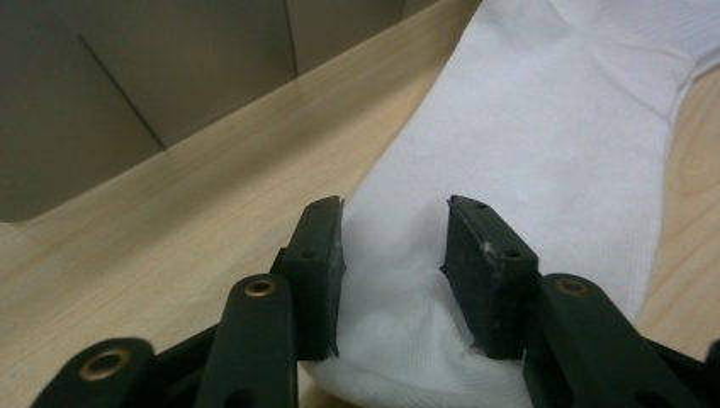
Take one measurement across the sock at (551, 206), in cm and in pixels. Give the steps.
True size ≈ 9.5 cm
Edges: (384, 153), (656, 240)
Size in pixels = √((656 - 384)² + (240 - 153)²) = 286 px
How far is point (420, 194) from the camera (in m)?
0.113
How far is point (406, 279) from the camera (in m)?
0.094
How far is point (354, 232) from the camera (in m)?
0.101
